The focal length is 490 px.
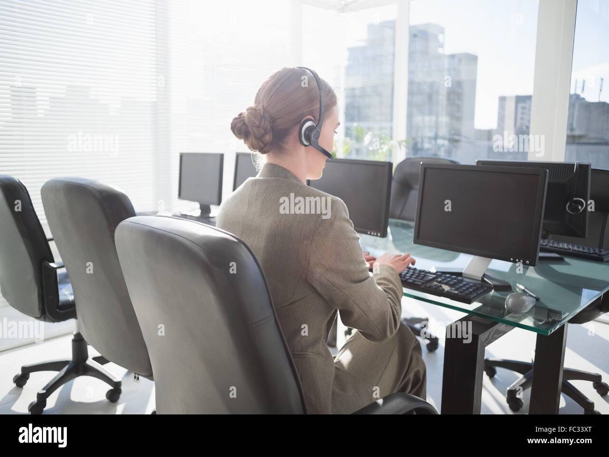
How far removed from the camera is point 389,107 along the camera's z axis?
5608mm

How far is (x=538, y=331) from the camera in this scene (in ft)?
4.96

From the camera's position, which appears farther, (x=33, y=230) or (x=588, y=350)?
(x=588, y=350)

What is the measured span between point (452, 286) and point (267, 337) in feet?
3.73

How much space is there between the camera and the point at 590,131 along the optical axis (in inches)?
153

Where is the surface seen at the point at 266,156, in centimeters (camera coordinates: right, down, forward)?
(-11, -21, 143)

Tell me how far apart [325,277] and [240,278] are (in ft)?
1.24

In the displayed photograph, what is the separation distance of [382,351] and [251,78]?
393 centimetres

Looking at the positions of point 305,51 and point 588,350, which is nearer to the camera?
point 588,350

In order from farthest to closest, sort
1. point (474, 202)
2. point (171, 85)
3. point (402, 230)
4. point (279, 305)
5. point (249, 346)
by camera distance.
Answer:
point (171, 85)
point (402, 230)
point (474, 202)
point (279, 305)
point (249, 346)

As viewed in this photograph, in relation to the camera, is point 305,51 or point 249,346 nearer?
point 249,346

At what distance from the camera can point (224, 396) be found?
965 mm

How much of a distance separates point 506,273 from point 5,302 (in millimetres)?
3333

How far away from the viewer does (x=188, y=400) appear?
106 centimetres

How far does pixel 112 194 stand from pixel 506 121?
388 centimetres

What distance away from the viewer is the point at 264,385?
0.90 meters

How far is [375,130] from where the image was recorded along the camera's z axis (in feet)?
18.8

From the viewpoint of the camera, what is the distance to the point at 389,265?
1.65 meters

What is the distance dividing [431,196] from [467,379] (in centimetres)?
82

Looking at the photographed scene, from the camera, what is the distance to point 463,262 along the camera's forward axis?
2358 millimetres

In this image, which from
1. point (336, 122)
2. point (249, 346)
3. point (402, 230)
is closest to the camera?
point (249, 346)

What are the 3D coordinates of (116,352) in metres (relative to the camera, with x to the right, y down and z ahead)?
(-0.70, 0.46, 1.84)

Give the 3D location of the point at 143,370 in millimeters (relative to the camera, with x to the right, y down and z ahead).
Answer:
(-588, 518, 1788)
